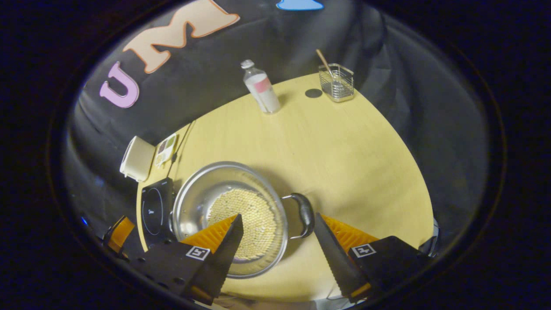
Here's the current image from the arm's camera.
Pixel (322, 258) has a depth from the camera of 0.188 meters.
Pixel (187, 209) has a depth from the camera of 0.273 meters.
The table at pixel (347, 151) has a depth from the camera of 0.283 meters.
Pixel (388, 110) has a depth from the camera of 0.593 meters.
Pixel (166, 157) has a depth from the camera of 0.488 meters.
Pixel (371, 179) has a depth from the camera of 0.235 meters.
